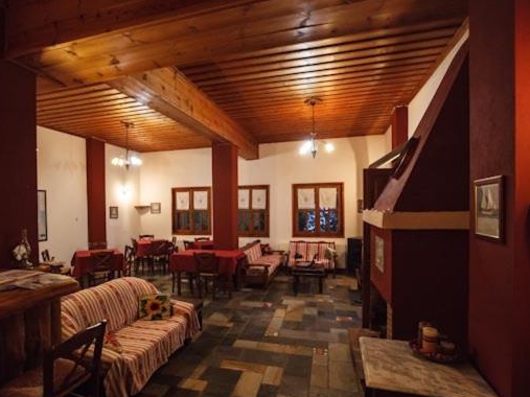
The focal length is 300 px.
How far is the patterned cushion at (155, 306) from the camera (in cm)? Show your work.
Opposite edges: (139, 306), (172, 306)
Physical size ≈ 37.9 cm
Apparent size = 172 − 139 = 33 px
Depth = focal length × physical size / apparent size = 300 × 37.9 / 33 = 344.5 cm
